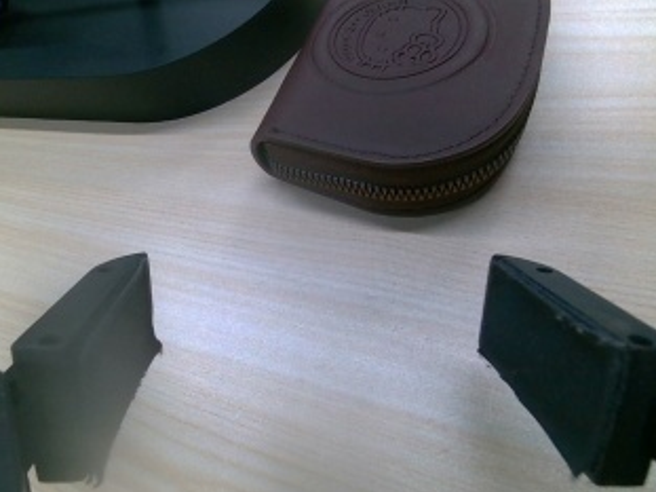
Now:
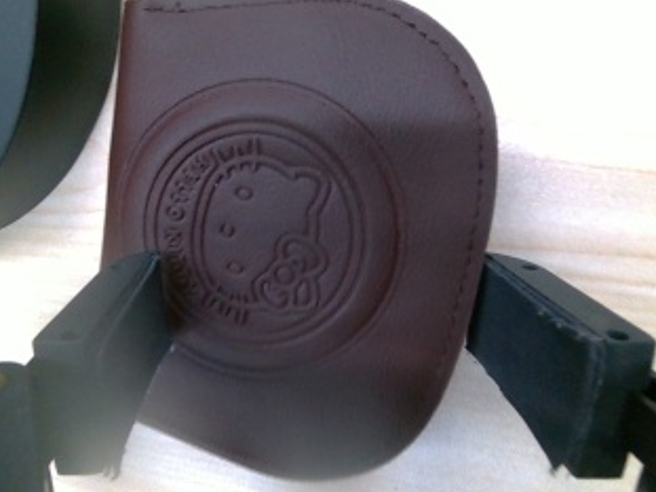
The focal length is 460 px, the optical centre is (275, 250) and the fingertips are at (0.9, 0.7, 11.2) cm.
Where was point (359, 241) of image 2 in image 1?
[464, 30]
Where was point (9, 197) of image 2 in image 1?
[230, 70]
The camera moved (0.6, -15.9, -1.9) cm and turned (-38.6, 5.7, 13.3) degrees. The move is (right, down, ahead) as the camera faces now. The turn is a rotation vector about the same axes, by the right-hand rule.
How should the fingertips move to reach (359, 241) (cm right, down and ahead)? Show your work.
In image 1: (464, 30)
Lens distortion: small
Without the rotation = (464, 30) rotated by (38.6, -5.7, -13.3) degrees = (414, -765)
Disparity in y = -765 - 241 = -1006 px
Pixels from centre = -765 - 250 = -1015 px
Depth = (focal length * move down - pixels from centre * move ahead) / disparity = (460 * (-15.9) - (-1015) * (-1.9)) / (-1006) = (-7314 - 1928.5) / (-1006) = -9242.5 / (-1006) = 9.2 cm
Right of the camera = (x - centre x) * depth / focal length = (359 - 275) * 9.2 / 460 = 1.7 cm
Down from the camera = (y - centre y) * depth / focal length = (241 - 250) * 9.2 / 460 = -0.2 cm
From the fingertips = (right, down, depth) - fingertips = (1.7, -0.2, 9.2) - (0.9, 0.7, 11.2) = (0.8, -0.9, -2.0) cm
Between the fingers? maybe
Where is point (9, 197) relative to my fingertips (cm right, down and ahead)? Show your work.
In image 1: (230, 70)
Lens distortion: small
Without the rotation = (230, 70) rotated by (38.6, -5.7, -13.3) degrees = (-12, -511)
Disparity in y = -511 - 197 = -708 px
Pixels from centre = -511 - 250 = -761 px
Depth = (focal length * move down - pixels from centre * move ahead) / disparity = (460 * (-15.9) - (-761) * (-1.9)) / (-708) = (-7314 - 1445.9) / (-708) = -8759.9 / (-708) = 12.4 cm
Right of the camera = (x - centre x) * depth / focal length = (9 - 275) * 12.4 / 460 = -7.2 cm
Down from the camera = (y - centre y) * depth / focal length = (197 - 250) * 12.4 / 460 = -1.4 cm
From the fingertips = (right, down, depth) - fingertips = (-7.2, -1.4, 12.4) - (0.9, 0.7, 11.2) = (-8.1, -2.1, 1.2) cm
Between the fingers? no
